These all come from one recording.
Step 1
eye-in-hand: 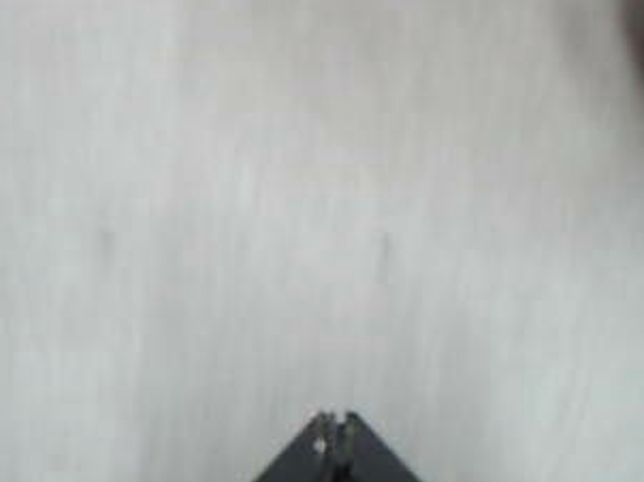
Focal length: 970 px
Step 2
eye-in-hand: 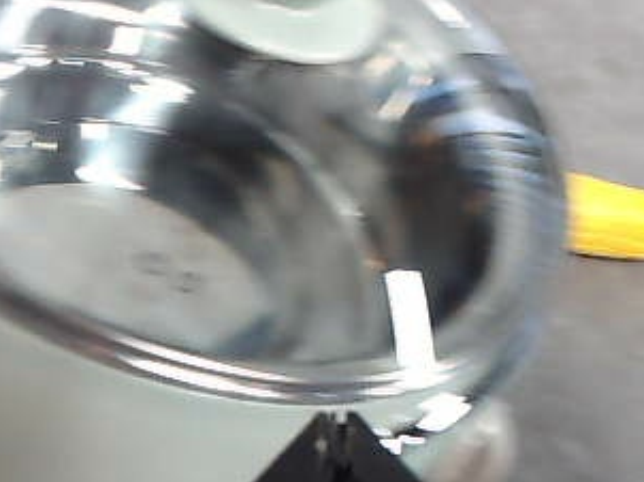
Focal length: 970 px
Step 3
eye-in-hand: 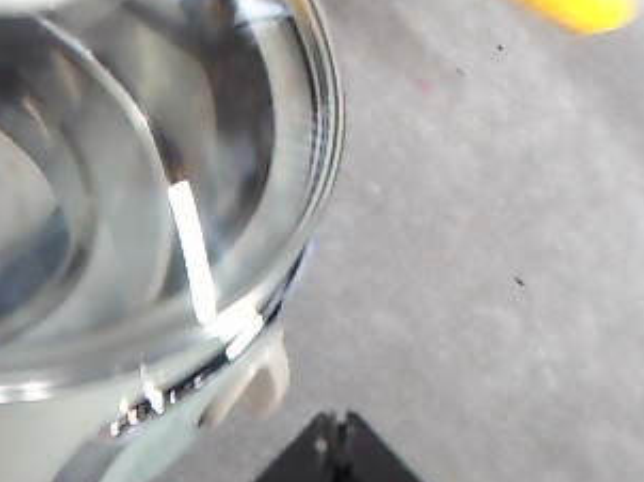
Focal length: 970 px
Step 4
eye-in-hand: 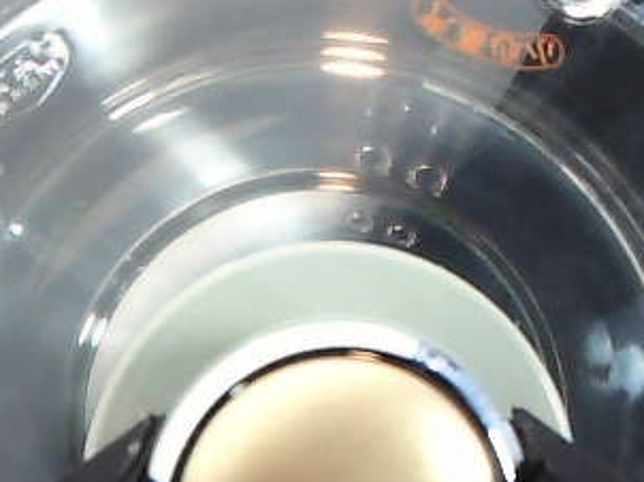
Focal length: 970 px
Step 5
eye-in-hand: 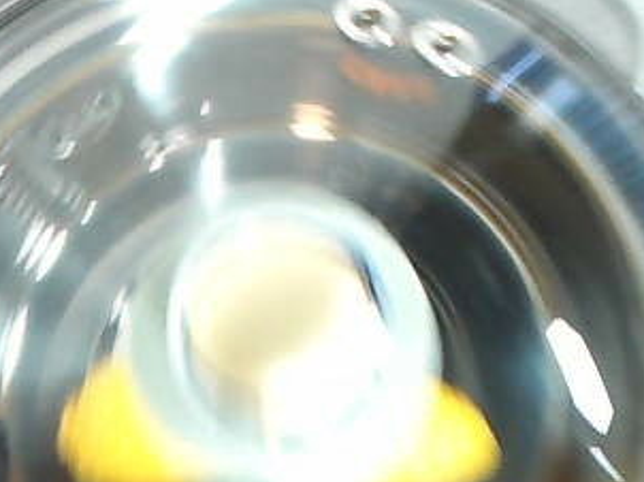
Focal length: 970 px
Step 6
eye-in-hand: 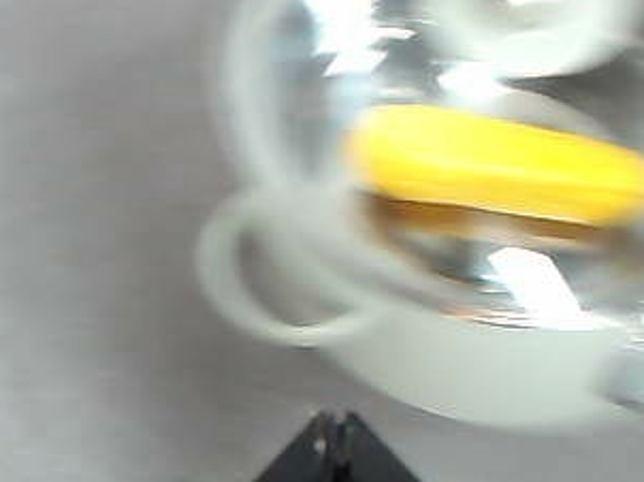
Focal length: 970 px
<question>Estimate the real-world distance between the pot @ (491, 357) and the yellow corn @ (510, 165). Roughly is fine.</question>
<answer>They're about 96 millimetres apart.</answer>
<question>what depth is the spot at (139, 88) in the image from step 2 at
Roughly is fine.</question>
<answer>I'd say 379 millimetres.</answer>
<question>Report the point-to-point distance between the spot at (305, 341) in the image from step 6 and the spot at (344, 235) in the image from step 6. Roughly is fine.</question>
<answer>About 42 millimetres apart.</answer>
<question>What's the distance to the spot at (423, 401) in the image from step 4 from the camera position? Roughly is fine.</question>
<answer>115 millimetres from the camera.</answer>
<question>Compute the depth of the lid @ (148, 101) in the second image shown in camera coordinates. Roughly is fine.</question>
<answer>The lid @ (148, 101) in the second image shown sits about 383 millimetres away.</answer>
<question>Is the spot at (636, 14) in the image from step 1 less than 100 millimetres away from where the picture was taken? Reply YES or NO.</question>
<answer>NO</answer>
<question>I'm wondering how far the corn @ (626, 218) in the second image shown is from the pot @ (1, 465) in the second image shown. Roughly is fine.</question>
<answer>I'd say 393 millimetres.</answer>
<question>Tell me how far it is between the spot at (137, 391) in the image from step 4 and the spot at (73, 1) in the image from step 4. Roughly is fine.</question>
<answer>It comes to 73 millimetres.</answer>
